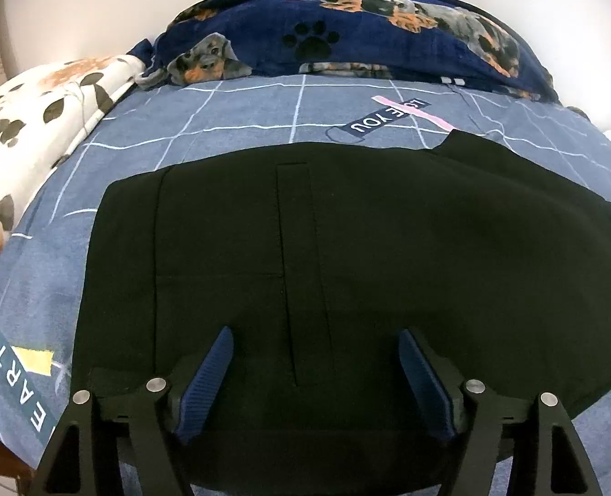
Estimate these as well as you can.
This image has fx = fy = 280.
Input: Find the blue grid-lined bed sheet and give the pixel.
Output: column 222, row 118
Input: Depth of the navy dog-print blanket at column 359, row 37 from the viewer? Roughly is fine. Write numbers in words.
Output: Three hundred fifteen millimetres
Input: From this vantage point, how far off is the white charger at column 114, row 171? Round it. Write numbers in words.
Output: Not found
Input: Is pixel column 387, row 252 at a shallower depth than pixel column 110, row 149? Answer yes or no.
Output: Yes
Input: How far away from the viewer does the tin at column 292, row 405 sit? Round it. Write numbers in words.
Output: Tin not visible
Input: How much distance separates the camera from pixel column 277, row 247? Roughly is fine. Write numbers in words.
Output: One hundred twenty-five millimetres
